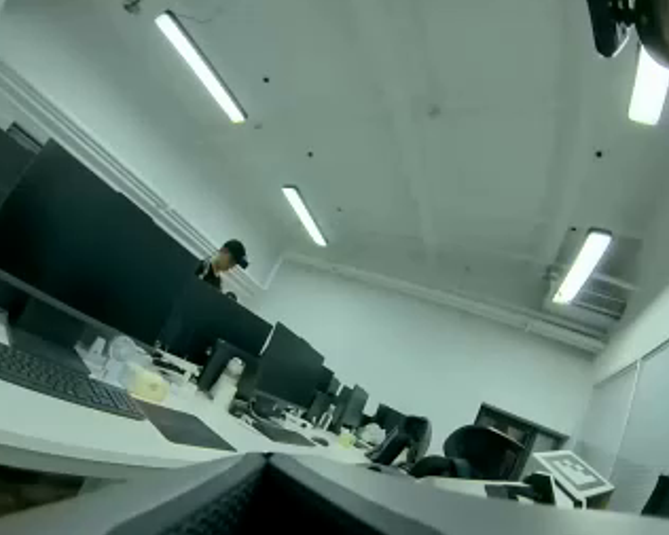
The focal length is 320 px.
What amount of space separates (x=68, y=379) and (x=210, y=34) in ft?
10.999

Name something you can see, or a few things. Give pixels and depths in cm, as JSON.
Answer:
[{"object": "keyboard", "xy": [39, 375], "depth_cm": 39.0}]

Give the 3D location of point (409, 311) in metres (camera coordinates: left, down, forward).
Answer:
(-1.093, 0.629, 4.645)

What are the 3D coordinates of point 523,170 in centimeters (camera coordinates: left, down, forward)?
(-183.1, -93.4, 294.2)

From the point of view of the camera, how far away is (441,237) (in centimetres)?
425.2

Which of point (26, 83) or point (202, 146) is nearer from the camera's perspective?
point (26, 83)

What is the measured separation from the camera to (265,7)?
2292 millimetres

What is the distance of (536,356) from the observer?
158.27 inches

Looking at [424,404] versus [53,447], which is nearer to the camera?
[53,447]

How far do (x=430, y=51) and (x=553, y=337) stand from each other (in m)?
3.750

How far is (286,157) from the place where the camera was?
393.3cm

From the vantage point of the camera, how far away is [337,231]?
5.026 metres

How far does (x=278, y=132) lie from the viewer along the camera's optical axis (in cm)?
358.6

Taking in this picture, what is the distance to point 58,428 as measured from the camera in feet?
1.070

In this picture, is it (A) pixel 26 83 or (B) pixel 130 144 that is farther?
(B) pixel 130 144

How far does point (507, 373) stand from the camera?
3986 mm

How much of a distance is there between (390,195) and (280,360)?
10.002ft

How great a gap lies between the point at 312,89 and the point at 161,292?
284.5 cm
